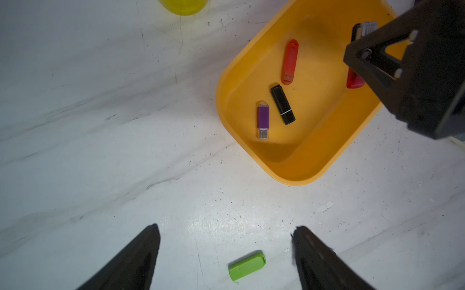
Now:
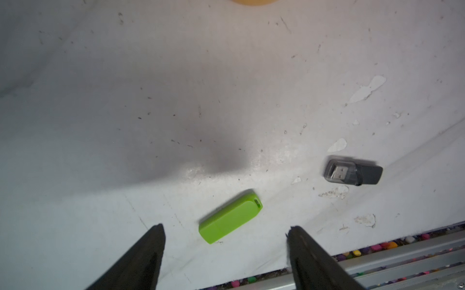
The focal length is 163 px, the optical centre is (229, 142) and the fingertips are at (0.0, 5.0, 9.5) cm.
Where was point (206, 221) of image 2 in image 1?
[233, 265]
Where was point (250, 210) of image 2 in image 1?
[259, 263]
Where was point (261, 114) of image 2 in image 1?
[271, 209]
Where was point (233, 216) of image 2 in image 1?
[249, 265]
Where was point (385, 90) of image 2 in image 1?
[334, 209]
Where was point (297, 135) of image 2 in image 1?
[288, 223]
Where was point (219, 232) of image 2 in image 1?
[239, 274]
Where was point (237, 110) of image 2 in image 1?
[260, 205]
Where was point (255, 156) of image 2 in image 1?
[266, 230]
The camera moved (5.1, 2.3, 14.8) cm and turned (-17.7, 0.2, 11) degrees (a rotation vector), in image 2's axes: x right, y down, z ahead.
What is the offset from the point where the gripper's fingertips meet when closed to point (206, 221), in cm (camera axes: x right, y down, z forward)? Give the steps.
Same point in image 1: (233, 265)
Lens distortion: small
Without the rotation = (233, 265) rotated by (17.7, -0.2, -11) degrees = (247, 197)
Disparity in x = 247 − 206 = 41 px
Pixels from centre = 247 − 229 = 18 px
Depth = (focal length × move right − pixels from centre × move ahead) ÷ disparity = (163 × 5.1 − 18 × 14.8) ÷ 41 = (831.3 − 266.4) ÷ 41 = 564.9 ÷ 41 = 13.8 cm
Right of the camera ≈ -1.9 cm
Down from the camera ≈ 6.2 cm
From the fingertips = (right, down, depth) − fingertips = (-1.9, 6.2, 13.8) − (0.0, 5.0, 9.5) = (-1.9, 1.2, 4.3) cm
If I closed now, would that point be between the fingertips? no
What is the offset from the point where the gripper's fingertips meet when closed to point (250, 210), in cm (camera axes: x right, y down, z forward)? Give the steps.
Same point in image 1: (259, 263)
Lens distortion: small, but non-square pixels can throw off triangulation
Depth ≈ 14.1 cm
Right of the camera ≈ 1.8 cm
Down from the camera ≈ 5.5 cm
From the fingertips = (right, down, depth) − fingertips = (1.8, 5.5, 14.1) − (0.0, 5.0, 9.5) = (1.8, 0.5, 4.6) cm
If I closed now, would that point be between the fingertips? no
